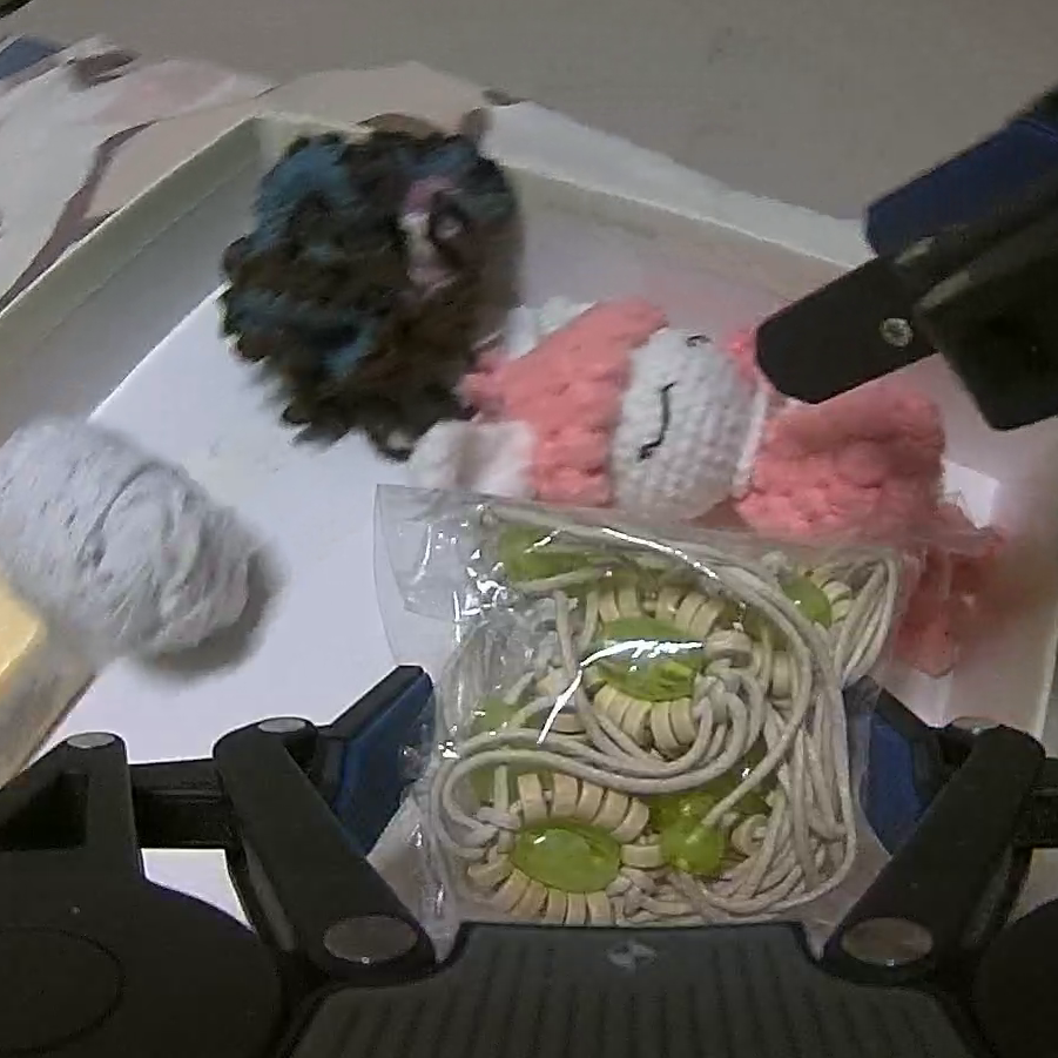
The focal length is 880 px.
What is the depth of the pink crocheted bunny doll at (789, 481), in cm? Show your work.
Actual span: about 12.8 cm
Opposite edges: (478, 365), (980, 553)
Span in the image = sqrt((980 - 478)^2 + (553 - 365)^2) = 536 px
Distance from the camera = focal length * actual span / span in the image = 880 * 12.8 / 536 = 21.0 cm
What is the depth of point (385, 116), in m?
0.304
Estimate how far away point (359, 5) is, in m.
0.454
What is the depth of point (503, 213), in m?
0.246
